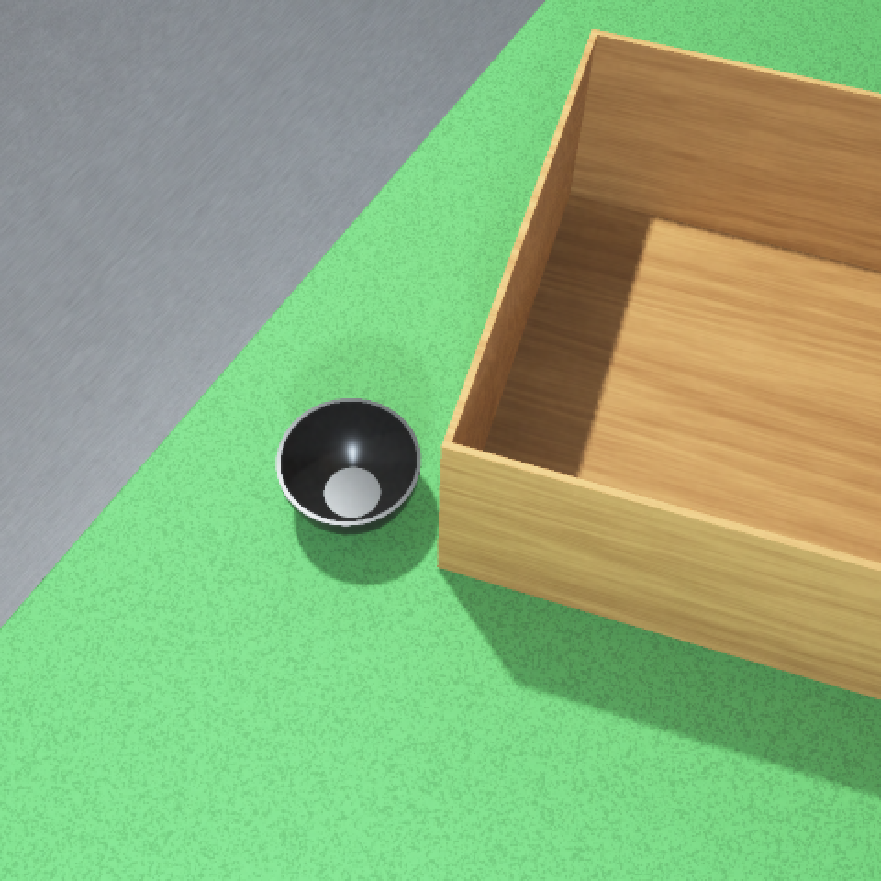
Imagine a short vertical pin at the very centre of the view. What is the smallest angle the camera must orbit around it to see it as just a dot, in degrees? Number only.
29

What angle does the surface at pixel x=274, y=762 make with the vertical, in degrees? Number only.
90

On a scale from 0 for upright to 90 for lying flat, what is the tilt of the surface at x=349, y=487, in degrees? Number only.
90

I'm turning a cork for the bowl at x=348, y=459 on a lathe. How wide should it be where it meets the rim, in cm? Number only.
8.4

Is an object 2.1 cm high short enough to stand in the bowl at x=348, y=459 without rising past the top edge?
yes

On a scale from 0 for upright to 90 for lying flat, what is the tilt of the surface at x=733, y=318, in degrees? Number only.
90

